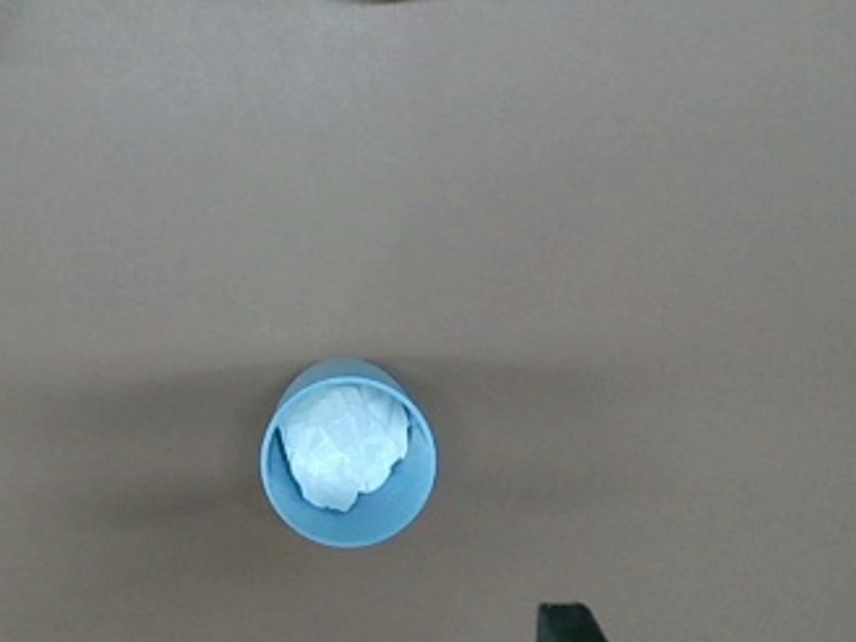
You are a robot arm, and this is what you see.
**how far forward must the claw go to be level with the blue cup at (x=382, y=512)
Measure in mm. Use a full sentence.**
Along the tool axis, the blue cup at (x=382, y=512) sits beyond the tool tip by 312 mm.

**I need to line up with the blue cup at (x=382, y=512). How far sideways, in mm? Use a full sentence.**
The side offset from the fingertips to the blue cup at (x=382, y=512) works out to 46 mm right.

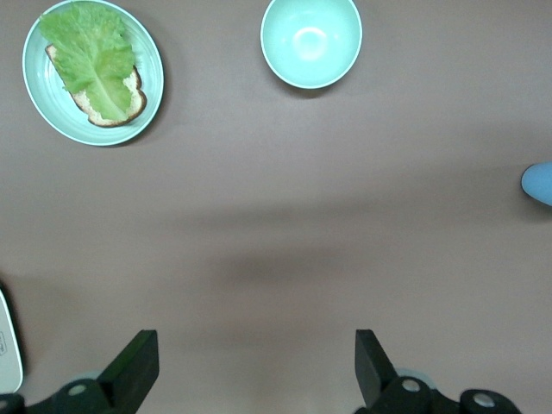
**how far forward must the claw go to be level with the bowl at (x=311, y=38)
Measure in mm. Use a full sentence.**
Along the tool axis, the bowl at (x=311, y=38) sits beyond the tool tip by 342 mm.

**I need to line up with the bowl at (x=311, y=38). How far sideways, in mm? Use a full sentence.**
The side offset from the fingertips to the bowl at (x=311, y=38) works out to 57 mm right.

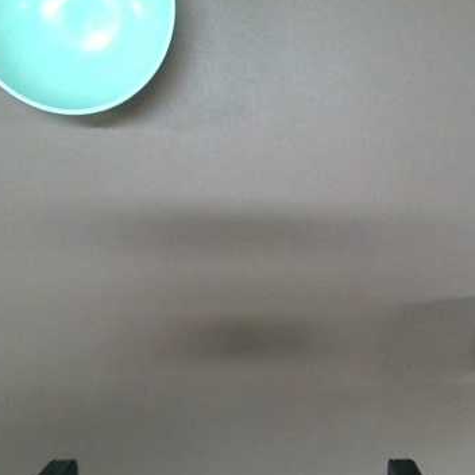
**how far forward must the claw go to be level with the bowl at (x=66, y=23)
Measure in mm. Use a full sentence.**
Along the tool axis, the bowl at (x=66, y=23) sits beyond the tool tip by 218 mm.

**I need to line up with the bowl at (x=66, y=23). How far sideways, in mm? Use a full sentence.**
The side offset from the fingertips to the bowl at (x=66, y=23) works out to 130 mm left.

